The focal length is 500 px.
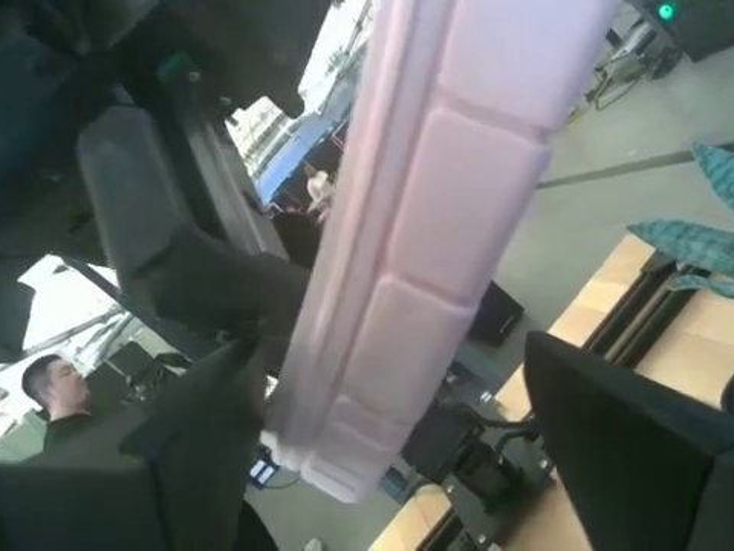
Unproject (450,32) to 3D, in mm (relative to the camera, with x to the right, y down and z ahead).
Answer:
(11, -32, 65)

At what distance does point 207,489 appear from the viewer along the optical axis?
0.070 metres

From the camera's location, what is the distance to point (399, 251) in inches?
3.16

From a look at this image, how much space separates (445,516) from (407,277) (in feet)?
2.107

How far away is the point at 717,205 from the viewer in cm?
205.0

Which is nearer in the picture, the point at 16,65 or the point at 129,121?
the point at 129,121

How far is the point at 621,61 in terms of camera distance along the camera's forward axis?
12.515 feet

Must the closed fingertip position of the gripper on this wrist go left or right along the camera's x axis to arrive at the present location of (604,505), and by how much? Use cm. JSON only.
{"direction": "right", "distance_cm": 2.9}

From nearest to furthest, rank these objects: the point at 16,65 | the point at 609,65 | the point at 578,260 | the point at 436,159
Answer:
1. the point at 436,159
2. the point at 16,65
3. the point at 578,260
4. the point at 609,65

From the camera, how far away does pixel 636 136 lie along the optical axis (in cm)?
312.1

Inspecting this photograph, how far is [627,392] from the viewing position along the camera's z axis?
7.6cm

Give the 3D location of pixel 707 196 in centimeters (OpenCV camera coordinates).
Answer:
(149.2, -34.5, 215.3)

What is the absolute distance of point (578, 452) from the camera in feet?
0.282

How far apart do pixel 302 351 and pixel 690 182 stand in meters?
2.756

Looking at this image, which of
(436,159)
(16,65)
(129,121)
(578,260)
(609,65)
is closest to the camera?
(436,159)

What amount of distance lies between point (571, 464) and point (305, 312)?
0.055m

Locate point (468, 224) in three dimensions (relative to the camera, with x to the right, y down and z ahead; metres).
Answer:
(0.015, -0.008, 0.075)

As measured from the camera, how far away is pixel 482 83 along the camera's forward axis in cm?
6.7

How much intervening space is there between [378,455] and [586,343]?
62.3 cm

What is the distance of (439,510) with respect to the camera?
665 millimetres

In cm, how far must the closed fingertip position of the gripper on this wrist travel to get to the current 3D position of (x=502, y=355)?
256.3

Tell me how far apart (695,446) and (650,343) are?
0.601 meters

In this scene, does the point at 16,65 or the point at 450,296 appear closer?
the point at 450,296

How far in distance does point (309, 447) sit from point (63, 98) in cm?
10.6

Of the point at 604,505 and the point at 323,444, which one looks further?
the point at 323,444

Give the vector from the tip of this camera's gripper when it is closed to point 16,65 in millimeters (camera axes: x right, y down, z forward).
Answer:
(-94, -69, 7)

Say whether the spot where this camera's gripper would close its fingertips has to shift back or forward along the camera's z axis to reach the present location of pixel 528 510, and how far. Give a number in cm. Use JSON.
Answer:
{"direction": "forward", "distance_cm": 44.1}
